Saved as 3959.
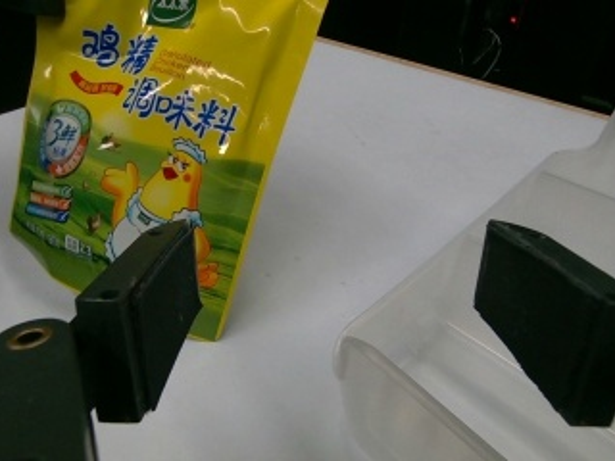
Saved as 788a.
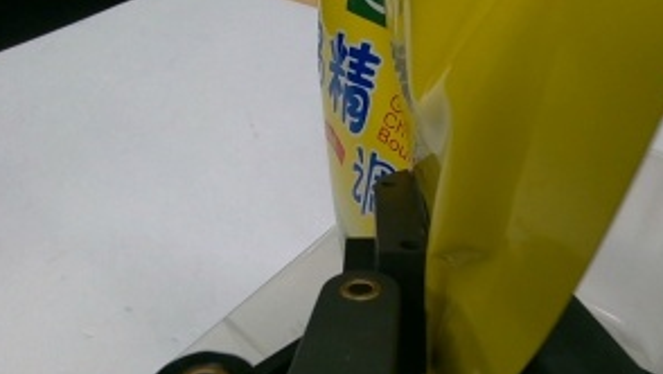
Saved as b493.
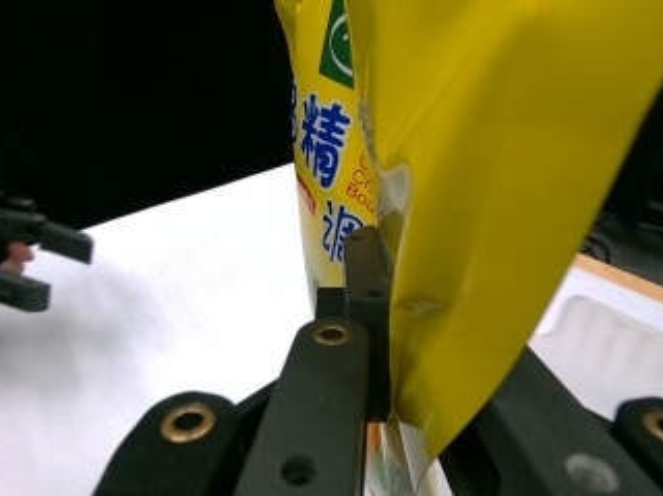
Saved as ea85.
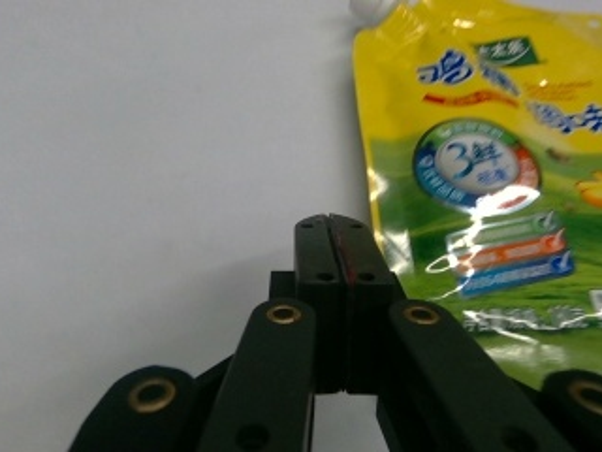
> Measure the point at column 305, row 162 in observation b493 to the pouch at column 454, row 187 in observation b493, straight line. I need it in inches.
3.9 in.
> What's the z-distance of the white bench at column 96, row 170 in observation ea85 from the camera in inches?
7.5 in.
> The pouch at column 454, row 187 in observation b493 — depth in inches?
2.1 in.
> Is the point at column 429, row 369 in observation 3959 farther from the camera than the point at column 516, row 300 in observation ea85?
Yes.
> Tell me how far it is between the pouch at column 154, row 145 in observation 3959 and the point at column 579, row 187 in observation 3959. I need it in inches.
8.7 in.
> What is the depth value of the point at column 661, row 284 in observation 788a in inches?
7.6 in.
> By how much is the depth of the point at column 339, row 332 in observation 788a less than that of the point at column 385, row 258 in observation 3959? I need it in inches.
8.0 in.
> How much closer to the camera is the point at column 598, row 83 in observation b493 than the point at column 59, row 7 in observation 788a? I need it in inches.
30.7 in.
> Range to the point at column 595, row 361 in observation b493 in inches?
10.7 in.
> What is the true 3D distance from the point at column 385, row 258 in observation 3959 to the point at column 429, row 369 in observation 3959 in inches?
3.2 in.
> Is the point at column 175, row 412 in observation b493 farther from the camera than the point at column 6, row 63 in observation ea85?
No.
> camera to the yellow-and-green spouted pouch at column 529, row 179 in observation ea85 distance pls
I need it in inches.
8.1 in.
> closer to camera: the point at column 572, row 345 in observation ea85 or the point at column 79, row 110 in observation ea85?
The point at column 572, row 345 in observation ea85.
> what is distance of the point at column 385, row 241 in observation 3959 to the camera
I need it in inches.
11.0 in.
